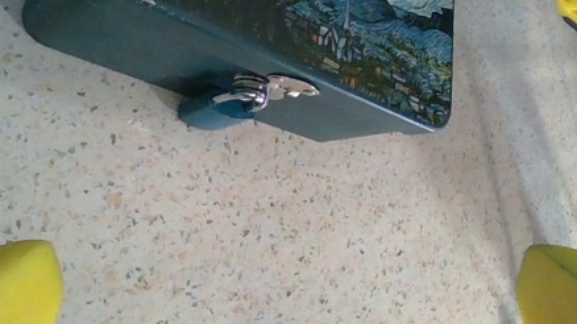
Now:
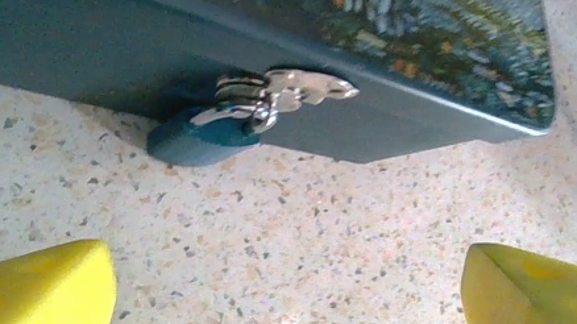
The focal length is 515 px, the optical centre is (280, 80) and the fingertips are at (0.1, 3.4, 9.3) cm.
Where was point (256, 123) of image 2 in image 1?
[255, 105]
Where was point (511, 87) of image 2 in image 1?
[419, 99]
